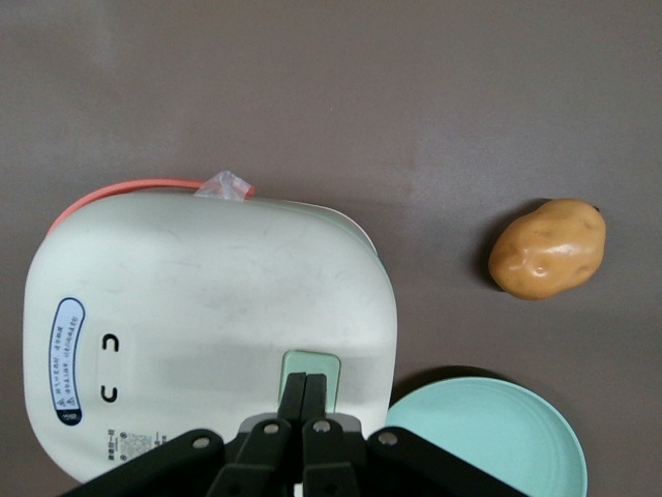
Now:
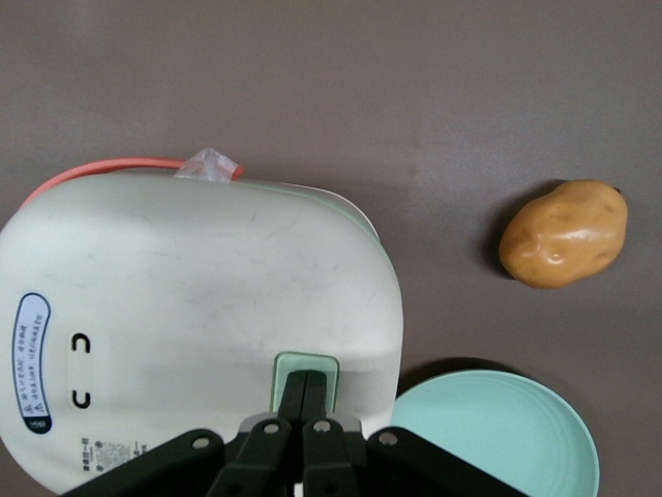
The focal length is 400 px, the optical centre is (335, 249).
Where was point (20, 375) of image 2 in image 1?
[55, 371]
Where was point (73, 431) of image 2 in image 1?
[101, 423]
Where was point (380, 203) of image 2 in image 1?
[377, 220]
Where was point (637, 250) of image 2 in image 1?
[618, 264]
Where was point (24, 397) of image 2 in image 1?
[58, 391]
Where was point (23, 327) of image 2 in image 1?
[59, 328]
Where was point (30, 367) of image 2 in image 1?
[64, 364]
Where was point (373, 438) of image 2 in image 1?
on the gripper
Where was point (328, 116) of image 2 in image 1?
[330, 139]
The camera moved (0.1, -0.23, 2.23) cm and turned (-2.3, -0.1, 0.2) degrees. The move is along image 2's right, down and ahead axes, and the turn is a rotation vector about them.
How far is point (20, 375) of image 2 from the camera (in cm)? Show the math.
Same point in image 1: (55, 371)
Lens distortion: small
Without the rotation = (55, 371) rotated by (2.3, 0.1, -0.2) degrees = (60, 354)
Disparity in x = 60 - 20 = 40 px
Pixels from centre = 60 - 335 = -275 px
Depth = (focal length · move right - pixels from centre · move ahead) / disparity = (400 · 0.1 - (-275) · 2.23) / 40 = (40 - (-613.25)) / 40 = 653.25 / 40 = 16.3 cm
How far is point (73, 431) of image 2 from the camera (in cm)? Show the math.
Same point in image 1: (101, 423)
Lens distortion: small
Without the rotation = (101, 423) rotated by (2.3, 0.1, -0.2) degrees = (106, 405)
Disparity in x = 106 - 73 = 33 px
Pixels from centre = 106 - 335 = -229 px
Depth = (focal length · move right - pixels from centre · move ahead) / disparity = (400 · 0.1 - (-229) · 2.23) / 33 = (40 - (-510.67)) / 33 = 550.67 / 33 = 16.7 cm
